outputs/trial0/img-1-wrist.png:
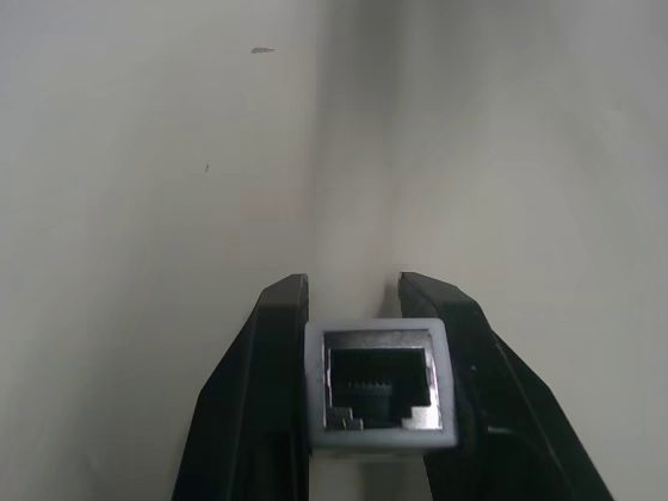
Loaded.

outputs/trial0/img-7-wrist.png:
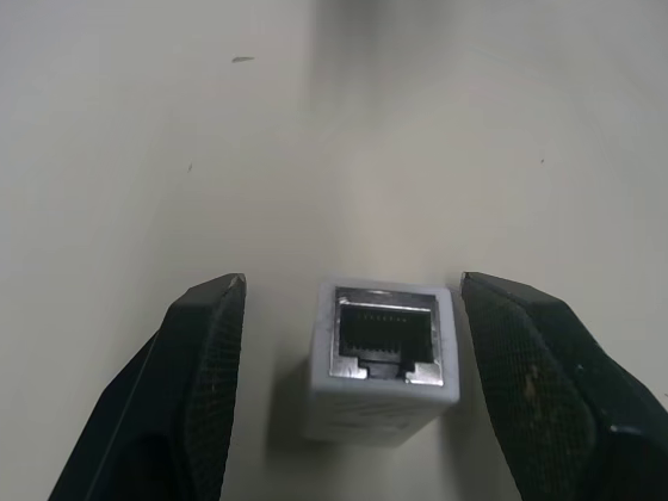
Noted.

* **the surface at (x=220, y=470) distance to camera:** 75 millimetres
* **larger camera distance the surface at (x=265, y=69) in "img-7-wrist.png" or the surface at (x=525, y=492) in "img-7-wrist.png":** the surface at (x=265, y=69) in "img-7-wrist.png"
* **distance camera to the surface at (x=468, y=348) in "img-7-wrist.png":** 101 millimetres
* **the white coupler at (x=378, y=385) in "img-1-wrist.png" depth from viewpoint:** 69 millimetres
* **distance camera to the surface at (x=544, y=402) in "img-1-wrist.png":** 63 millimetres
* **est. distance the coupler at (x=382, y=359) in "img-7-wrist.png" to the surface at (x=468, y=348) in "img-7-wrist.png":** 34 millimetres
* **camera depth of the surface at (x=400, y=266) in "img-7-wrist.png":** 111 millimetres
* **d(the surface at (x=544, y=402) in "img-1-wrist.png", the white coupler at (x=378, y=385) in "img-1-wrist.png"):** 22 millimetres
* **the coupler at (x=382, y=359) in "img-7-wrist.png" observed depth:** 75 millimetres
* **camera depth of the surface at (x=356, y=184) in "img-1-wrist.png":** 116 millimetres
